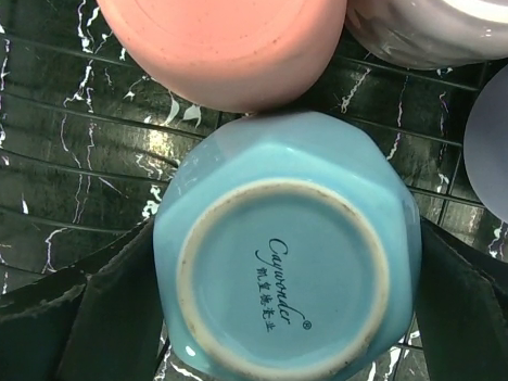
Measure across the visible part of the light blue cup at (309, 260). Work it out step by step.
Physical span ≈ 6.5 cm
Opposite edges: (161, 206), (413, 298)
Apparent span = √((413 - 161)² + (298 - 206)²) = 268 px
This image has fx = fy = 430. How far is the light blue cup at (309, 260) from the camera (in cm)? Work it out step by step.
Depth = focal length · physical span / apparent span = 430 · 6.5 / 268 = 10.4 cm
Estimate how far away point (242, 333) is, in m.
0.100
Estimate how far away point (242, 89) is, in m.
0.103
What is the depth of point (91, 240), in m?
0.233
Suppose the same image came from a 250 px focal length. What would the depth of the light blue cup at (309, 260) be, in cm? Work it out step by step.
Depth = focal length · physical span / apparent span = 250 · 6.5 / 268 = 6.1 cm
